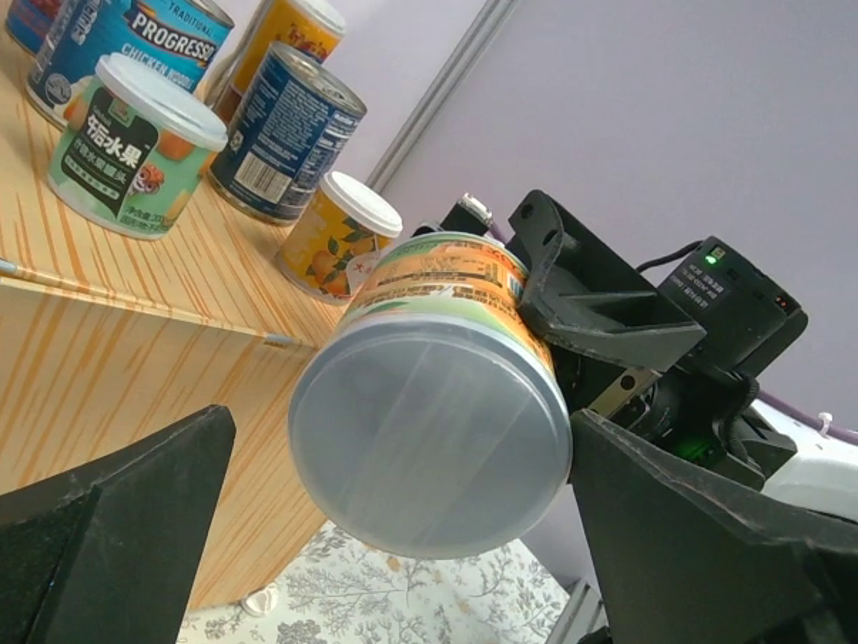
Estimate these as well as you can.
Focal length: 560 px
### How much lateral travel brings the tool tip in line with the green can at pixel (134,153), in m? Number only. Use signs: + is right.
-0.127

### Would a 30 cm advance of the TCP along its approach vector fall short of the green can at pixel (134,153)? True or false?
False

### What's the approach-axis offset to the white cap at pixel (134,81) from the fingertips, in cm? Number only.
18.6

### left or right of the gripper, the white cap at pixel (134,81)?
left

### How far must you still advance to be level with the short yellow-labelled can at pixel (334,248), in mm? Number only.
213

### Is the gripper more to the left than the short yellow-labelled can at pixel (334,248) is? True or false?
False

